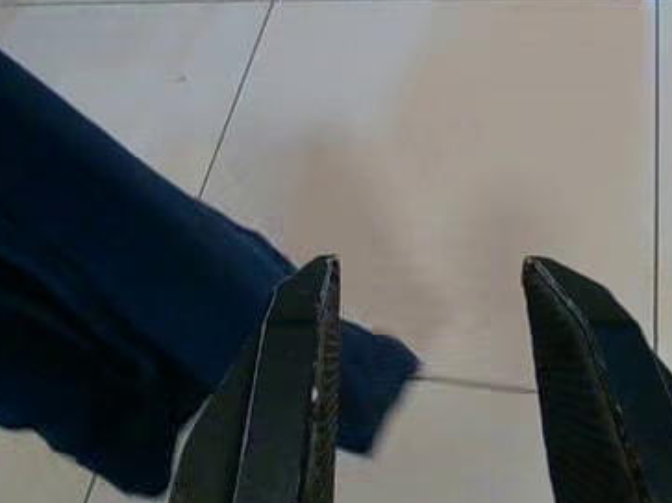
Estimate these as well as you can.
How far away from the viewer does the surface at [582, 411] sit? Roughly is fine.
0.09 m.
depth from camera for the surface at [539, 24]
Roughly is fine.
0.97 m.
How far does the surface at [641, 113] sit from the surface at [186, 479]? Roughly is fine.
0.91 m.
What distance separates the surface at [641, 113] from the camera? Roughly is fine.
0.87 m.
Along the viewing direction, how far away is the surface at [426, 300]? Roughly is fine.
0.83 m.
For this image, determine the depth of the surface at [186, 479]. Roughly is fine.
0.07 m.
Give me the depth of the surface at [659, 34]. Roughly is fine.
0.91 m.
